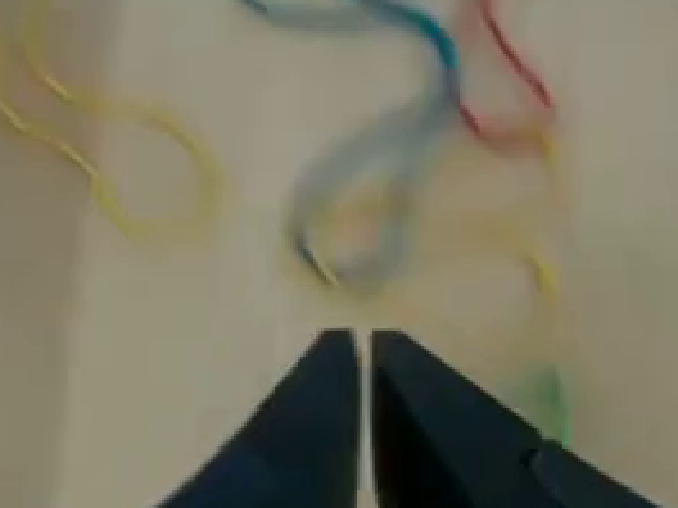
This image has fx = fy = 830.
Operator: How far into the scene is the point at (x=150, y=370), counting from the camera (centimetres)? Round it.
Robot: 23
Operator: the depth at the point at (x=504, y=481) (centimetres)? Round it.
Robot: 7
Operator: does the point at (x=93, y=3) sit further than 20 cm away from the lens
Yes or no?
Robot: yes
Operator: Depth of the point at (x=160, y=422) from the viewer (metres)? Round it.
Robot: 0.23
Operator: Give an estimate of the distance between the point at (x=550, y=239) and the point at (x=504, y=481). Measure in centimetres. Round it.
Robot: 17
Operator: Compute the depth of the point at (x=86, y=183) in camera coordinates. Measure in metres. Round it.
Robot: 0.24
